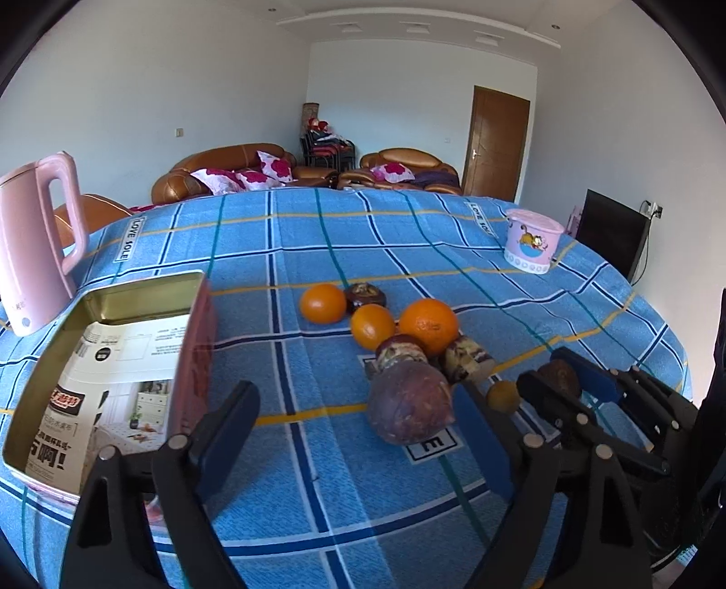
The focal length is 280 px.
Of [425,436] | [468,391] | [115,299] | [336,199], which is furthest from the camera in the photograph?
[336,199]

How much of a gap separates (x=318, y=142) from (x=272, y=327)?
13.149 feet

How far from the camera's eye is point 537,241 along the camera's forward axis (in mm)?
347

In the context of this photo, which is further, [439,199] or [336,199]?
[439,199]

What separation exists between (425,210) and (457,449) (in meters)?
0.397

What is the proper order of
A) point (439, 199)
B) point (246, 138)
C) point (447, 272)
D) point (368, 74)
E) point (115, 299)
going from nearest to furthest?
point (115, 299) → point (447, 272) → point (439, 199) → point (246, 138) → point (368, 74)

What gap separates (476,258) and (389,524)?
36.8cm

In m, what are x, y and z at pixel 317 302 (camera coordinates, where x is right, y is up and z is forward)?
(-0.031, 0.006, 0.230)

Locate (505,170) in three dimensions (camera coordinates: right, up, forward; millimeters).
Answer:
(2277, 2114, 3368)

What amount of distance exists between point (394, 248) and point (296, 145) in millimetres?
4193

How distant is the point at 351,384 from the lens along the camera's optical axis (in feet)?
0.613

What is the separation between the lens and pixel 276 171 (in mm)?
2656

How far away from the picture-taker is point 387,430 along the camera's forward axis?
132mm

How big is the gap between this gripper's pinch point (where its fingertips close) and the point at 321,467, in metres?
0.055

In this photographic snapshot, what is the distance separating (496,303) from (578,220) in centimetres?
214.2

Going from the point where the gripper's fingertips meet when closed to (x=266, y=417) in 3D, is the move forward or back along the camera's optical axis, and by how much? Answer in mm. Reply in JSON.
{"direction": "forward", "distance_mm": 28}

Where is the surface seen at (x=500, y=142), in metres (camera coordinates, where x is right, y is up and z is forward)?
(2.163, 2.495, 3.158)

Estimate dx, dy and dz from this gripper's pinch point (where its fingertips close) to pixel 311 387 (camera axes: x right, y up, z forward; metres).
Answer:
(-0.029, -0.017, 0.051)

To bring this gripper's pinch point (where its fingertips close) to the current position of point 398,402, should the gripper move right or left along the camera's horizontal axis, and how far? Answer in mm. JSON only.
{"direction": "right", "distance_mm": 22}

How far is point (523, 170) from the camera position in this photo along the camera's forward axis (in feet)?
10.705

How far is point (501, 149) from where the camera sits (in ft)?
10.530

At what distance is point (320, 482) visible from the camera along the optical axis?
12.7 centimetres

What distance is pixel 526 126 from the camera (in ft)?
9.416

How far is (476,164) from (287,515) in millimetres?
4450

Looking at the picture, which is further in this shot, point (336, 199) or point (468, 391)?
point (336, 199)

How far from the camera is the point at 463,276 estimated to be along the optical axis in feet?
1.087
